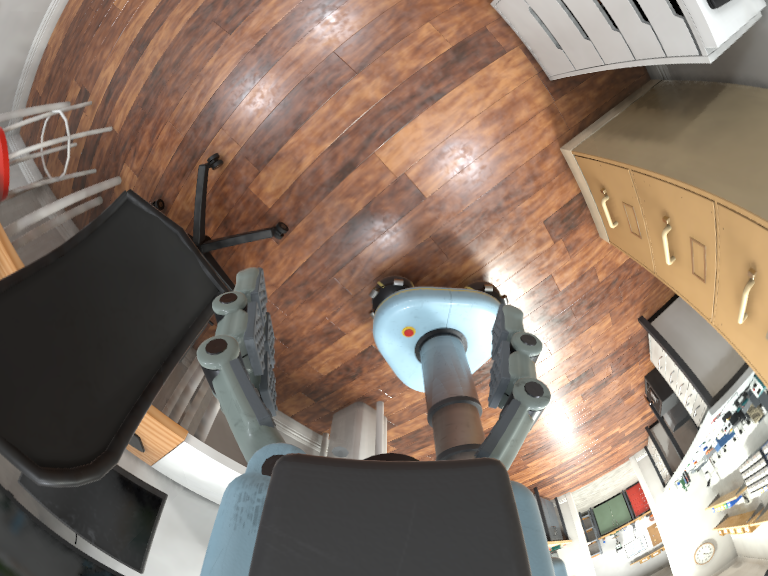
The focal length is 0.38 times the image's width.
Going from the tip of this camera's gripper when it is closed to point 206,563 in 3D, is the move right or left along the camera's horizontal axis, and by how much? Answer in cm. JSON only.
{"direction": "left", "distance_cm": 3.1}

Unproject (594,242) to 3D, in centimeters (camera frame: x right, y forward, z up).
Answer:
(96.3, 107.6, 20.8)

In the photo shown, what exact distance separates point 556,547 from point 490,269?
364.8cm

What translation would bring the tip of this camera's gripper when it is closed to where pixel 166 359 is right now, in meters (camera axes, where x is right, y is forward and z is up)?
(-0.502, 0.380, -0.153)

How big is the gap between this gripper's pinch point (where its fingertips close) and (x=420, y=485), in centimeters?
11.7

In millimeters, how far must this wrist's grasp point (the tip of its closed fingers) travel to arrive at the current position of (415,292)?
819

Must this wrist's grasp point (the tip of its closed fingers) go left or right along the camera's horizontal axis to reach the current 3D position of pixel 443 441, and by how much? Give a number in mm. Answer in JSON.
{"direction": "right", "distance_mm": 152}

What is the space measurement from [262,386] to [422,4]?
1.156 m

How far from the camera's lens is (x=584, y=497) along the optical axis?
332.8 cm

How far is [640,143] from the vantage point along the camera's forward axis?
54.7cm

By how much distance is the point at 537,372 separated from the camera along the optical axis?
1482 millimetres

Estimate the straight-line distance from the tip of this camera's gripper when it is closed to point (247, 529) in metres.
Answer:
0.117

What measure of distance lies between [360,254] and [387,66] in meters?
0.714

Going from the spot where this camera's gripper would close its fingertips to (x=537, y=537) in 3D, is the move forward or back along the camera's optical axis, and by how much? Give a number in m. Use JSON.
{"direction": "back", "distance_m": 0.111}

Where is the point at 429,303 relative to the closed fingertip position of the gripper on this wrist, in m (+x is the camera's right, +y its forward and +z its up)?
(0.149, 0.791, -0.038)

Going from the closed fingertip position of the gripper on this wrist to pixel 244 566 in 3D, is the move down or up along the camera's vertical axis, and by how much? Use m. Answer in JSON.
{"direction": "down", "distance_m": 0.034}

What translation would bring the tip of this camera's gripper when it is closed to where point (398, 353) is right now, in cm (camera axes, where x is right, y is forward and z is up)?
(5.4, 89.9, -22.7)

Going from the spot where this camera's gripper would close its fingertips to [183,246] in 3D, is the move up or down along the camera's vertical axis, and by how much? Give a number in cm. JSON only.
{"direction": "up", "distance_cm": 12.0}

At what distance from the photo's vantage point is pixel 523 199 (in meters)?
1.002

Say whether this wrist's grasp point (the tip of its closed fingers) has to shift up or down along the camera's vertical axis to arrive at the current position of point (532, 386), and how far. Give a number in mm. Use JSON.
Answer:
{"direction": "down", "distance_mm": 23}
